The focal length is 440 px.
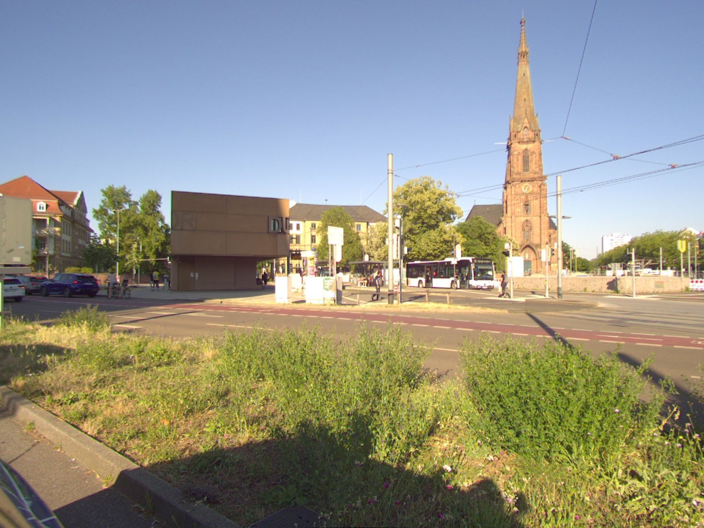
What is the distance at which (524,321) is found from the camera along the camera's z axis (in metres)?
14.2

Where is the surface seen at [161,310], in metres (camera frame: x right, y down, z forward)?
(-8.49, 2.00, 19.68)

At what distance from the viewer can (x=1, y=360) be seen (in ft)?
23.4

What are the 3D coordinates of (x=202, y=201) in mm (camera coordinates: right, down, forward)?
(-11600, -4744, 34185)

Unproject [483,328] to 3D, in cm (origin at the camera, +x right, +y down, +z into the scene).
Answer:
(359, 172, 1194)

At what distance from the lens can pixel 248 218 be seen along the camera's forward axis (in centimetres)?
3549

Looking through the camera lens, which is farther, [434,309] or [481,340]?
[434,309]

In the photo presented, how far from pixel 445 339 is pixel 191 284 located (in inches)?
1224

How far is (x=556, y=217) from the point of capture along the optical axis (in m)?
25.6

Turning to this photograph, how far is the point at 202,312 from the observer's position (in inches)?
719

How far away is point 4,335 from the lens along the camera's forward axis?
991 cm

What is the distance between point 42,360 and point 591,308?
21.3 metres

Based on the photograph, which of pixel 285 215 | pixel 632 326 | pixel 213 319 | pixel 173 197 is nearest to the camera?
pixel 632 326

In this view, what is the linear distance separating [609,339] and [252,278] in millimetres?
32838

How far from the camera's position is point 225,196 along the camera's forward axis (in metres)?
34.7

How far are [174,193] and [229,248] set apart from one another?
5628 millimetres

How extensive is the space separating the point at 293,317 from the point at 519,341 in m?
8.04

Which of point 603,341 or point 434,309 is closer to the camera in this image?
point 603,341

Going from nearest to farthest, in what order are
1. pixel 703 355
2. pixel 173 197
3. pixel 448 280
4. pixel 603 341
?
pixel 703 355, pixel 603 341, pixel 173 197, pixel 448 280

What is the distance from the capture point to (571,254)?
50.3 meters

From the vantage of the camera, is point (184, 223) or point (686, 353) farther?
point (184, 223)

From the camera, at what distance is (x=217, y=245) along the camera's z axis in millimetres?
34504

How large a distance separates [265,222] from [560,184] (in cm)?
2198
